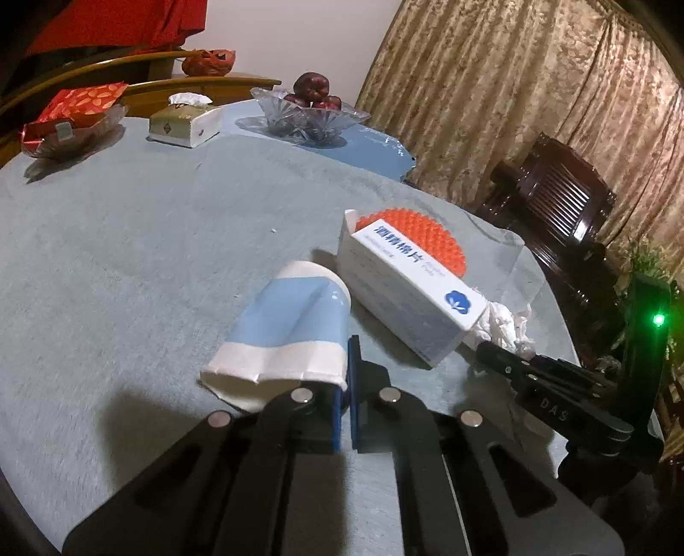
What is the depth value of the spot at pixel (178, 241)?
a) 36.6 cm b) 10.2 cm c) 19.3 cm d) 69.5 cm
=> c
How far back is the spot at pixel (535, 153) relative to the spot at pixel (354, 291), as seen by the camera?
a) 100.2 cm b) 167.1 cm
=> a
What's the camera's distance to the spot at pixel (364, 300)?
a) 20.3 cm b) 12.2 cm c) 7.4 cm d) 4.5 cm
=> a
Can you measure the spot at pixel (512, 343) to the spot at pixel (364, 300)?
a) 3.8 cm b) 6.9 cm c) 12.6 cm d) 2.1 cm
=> c
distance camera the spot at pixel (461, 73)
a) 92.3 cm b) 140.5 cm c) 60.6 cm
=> b
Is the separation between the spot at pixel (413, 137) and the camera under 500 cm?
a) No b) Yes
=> b
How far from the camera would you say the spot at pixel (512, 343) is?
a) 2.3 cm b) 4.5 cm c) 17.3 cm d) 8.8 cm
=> c
